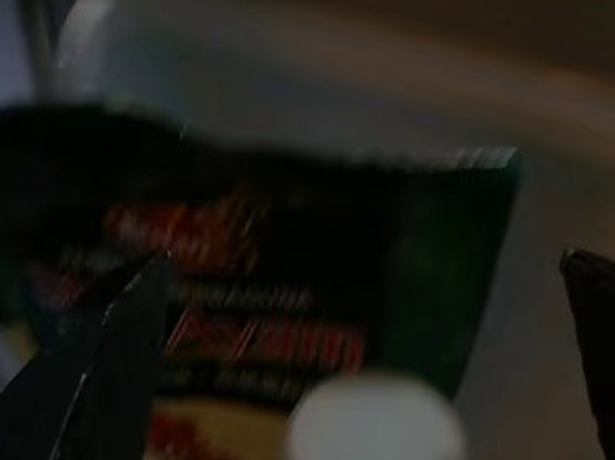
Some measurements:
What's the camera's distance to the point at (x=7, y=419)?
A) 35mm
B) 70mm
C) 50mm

B

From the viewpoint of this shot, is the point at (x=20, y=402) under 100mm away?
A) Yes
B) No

A

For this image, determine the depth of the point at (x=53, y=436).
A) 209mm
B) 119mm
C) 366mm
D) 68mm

D

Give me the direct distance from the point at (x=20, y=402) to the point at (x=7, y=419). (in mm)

2mm

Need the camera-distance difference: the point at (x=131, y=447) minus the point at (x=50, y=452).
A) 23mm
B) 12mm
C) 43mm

A

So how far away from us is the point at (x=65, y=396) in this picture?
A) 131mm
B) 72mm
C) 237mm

B

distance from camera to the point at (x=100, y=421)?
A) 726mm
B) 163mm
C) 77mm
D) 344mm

C

